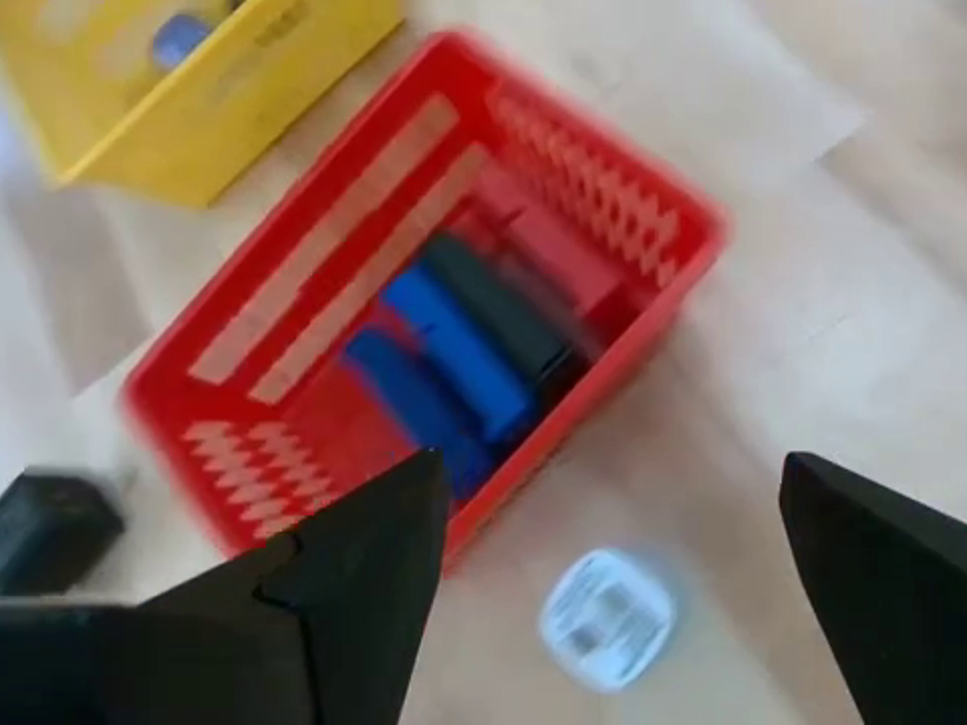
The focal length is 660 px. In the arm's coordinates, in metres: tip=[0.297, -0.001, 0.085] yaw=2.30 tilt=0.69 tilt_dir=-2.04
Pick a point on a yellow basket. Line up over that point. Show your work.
Yellow basket: pixel (146, 129)
Going straight down, the gripper lands at: (682, 510)
Error right in the image ≈ -0.175 m
Error up in the image ≈ 0.131 m
Image right, in the arm's axes = (cos(yaw), sin(yaw)) = (cos(2.30), sin(2.30)) = (-0.666, 0.746)
Image up, in the arm's axes = (-sin(yaw), cos(yaw)) = (-0.746, -0.666)
Move = error right × image right + error up × image up = -0.175 × (-0.666, 0.746) + 0.131 × (-0.746, -0.666) = (0.019, -0.218) m
Goal = tip + move = (0.297, -0.001) + (0.019, -0.218) = (0.316, -0.219) m
Length of the move = √(0.019² + (-0.218)²) = 0.219 m
Lined up before the move (within 0.02 m)? 0.219 ≥ 0.02, so no
